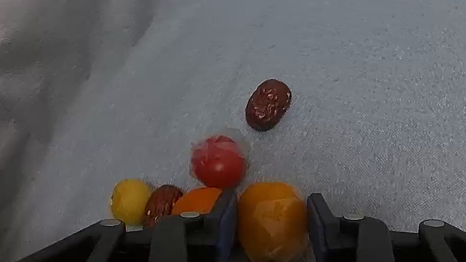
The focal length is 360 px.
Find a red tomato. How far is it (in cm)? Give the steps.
Pixel: (219, 161)
Edges: (190, 162), (246, 162)
Size in pixels = 246 - 190 = 56 px
Physical size: about 3.1 cm
Distance = focal length * physical size / size in pixels = 360 * 3.1 / 56 = 19.9 cm
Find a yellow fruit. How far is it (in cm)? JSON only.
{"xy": [130, 200], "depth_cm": 19.5}
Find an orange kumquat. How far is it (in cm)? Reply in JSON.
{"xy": [273, 221], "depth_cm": 14.5}
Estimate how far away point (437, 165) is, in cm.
17.8
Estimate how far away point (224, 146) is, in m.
0.199
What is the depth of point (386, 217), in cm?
17.0
